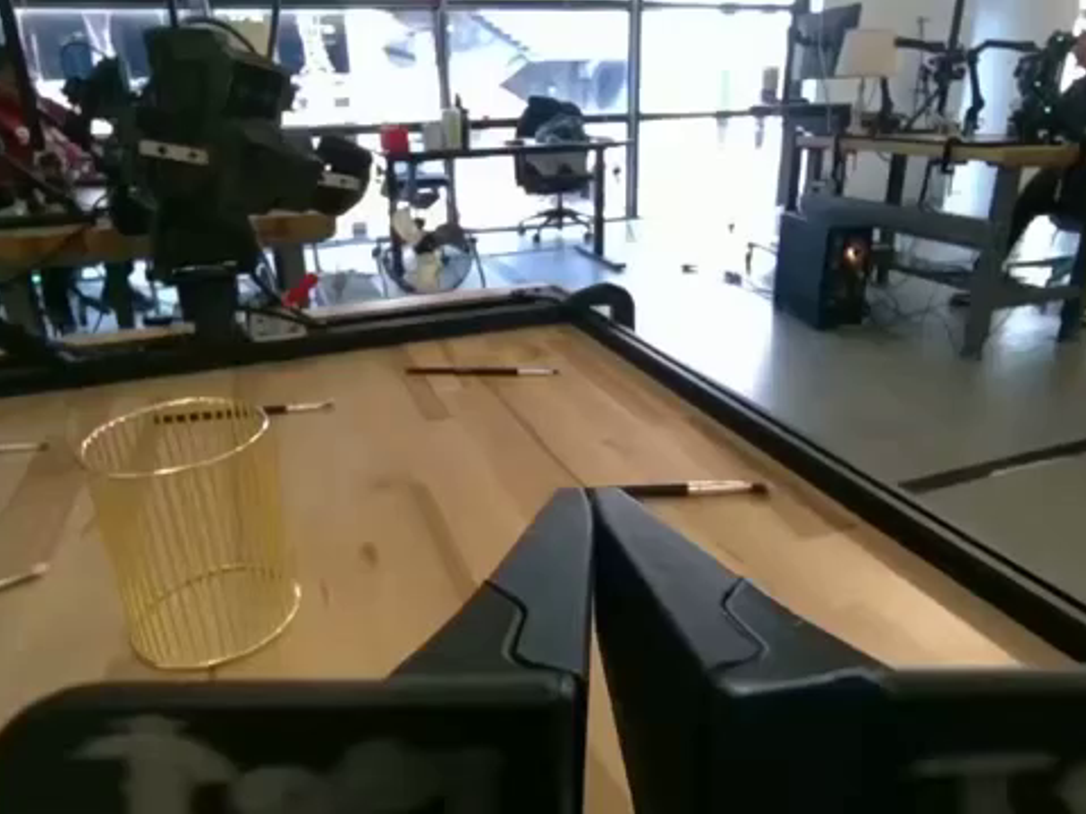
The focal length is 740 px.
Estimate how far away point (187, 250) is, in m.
0.66
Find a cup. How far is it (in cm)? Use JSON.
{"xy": [196, 515], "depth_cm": 31.0}
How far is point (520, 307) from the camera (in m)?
0.81
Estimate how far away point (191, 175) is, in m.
0.54
